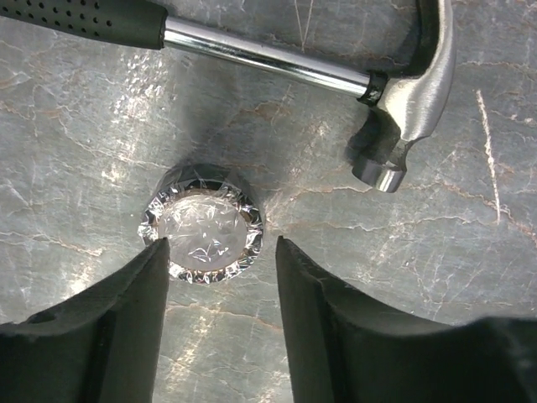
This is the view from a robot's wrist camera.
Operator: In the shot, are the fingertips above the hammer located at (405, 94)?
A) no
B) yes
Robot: A
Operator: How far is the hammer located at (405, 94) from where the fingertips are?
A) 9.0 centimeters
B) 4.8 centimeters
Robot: A
